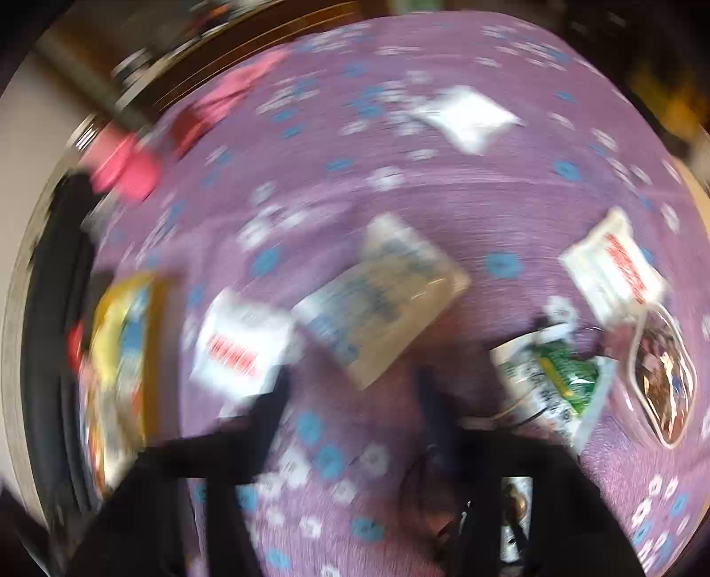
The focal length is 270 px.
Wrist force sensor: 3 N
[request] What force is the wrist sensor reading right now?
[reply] 3 N
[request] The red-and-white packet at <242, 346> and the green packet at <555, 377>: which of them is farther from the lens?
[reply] the red-and-white packet
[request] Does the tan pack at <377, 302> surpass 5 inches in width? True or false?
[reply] false
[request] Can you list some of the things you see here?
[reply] Several packets, a flowered tablecloth, a clear-topped pouch, pink items
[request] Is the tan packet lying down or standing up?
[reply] The tan packet is lying flat on the tablecloth.
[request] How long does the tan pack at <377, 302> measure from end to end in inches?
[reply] approx. 3.9 inches
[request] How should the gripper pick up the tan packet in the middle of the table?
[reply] Gently pinch it by an edge
